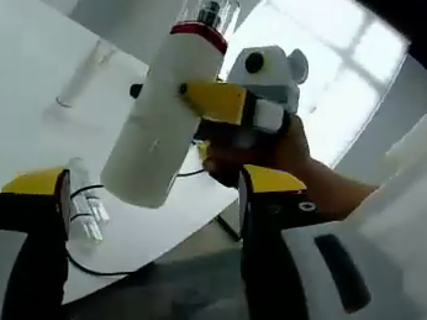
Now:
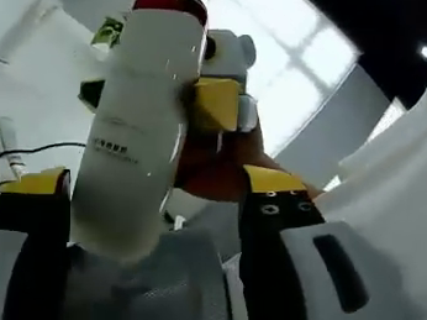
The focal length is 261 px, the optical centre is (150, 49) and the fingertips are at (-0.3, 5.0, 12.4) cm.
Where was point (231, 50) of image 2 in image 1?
[278, 62]
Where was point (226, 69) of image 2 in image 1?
[272, 81]
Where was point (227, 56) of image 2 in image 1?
[274, 68]
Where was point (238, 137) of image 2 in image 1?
[276, 144]
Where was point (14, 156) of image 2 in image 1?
[89, 191]
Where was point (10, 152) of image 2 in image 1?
[86, 188]
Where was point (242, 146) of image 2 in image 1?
[280, 152]
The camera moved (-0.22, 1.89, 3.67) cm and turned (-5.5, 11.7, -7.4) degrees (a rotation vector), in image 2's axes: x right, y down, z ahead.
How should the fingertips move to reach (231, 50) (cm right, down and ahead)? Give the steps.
Same point in image 1: (278, 62)
Lens distortion: too large to triangulate
Depth ≈ 23.8 cm
Right of the camera ≈ 7.6 cm
Down from the camera ≈ 0.1 cm
Offset = (right, down, depth) - fingertips = (7.6, 0.1, 23.8) - (-0.3, 5.0, 12.4) = (7.9, -4.9, 11.4) cm
Between the fingers? no
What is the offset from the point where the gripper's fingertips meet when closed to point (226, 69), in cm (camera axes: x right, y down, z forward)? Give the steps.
Same point in image 1: (272, 81)
Lens distortion: too large to triangulate
Depth ≈ 23.2 cm
Right of the camera ≈ 6.9 cm
Down from the camera ≈ 1.9 cm
Offset = (right, down, depth) - fingertips = (6.9, 1.9, 23.2) - (-0.3, 5.0, 12.4) = (7.2, -3.1, 10.8) cm
Between the fingers? no
